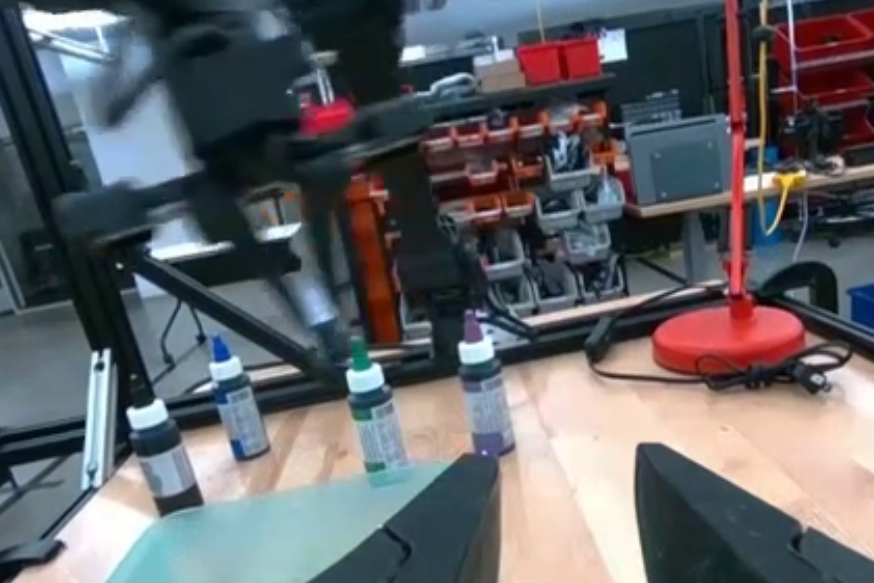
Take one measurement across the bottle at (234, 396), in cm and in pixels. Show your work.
Real size ≈ 11.6 cm
Endpoints: (215, 337), (254, 458)
Apparent size = √((254 - 215)² + (458 - 337)²) = 127 px
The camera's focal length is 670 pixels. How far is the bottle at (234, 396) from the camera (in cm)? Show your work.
Depth = focal length × real size / apparent size = 670 × 11.6 / 127 = 61.2 cm
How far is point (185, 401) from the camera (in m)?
0.755
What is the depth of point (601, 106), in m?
2.156
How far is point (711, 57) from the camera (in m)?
3.513
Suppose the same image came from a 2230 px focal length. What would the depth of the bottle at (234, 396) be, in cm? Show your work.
Depth = focal length × real size / apparent size = 2230 × 11.6 / 127 = 203.7 cm
